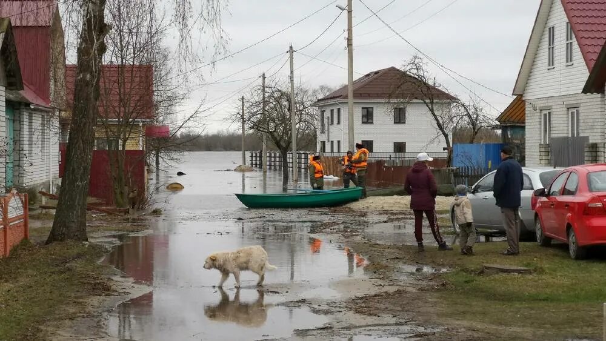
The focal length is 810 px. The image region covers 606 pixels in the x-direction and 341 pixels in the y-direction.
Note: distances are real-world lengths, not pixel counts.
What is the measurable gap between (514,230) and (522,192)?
2.71 meters

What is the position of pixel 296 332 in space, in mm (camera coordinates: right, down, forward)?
(-70, 1785, 8945)

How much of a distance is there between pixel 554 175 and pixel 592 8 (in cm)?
1200

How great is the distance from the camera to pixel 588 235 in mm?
12133

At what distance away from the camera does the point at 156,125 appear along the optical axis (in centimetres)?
3369

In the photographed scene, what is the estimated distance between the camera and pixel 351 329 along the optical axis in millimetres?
9078

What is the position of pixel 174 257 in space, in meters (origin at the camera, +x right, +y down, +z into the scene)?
(-2.46, 1.65, 15.53)

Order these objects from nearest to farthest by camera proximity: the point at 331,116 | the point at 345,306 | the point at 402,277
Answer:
1. the point at 345,306
2. the point at 402,277
3. the point at 331,116

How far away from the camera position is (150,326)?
367 inches

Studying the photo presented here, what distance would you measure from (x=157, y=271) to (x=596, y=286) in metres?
6.99

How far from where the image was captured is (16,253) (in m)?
14.5

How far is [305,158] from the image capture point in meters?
72.1

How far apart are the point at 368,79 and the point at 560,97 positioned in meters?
39.1

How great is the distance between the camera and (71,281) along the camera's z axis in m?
12.0

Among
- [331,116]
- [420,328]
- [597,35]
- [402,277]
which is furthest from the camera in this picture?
[331,116]

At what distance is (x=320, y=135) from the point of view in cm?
7269

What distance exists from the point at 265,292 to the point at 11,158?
18197 millimetres

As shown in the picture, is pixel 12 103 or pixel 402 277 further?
pixel 12 103

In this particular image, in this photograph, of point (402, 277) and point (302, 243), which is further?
point (302, 243)

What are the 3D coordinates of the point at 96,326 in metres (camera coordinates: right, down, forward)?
(-2.32, 1.76, 9.16)

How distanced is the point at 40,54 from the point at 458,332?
26.0 metres

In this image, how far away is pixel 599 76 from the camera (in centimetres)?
2272

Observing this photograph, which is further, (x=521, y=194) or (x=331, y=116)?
(x=331, y=116)
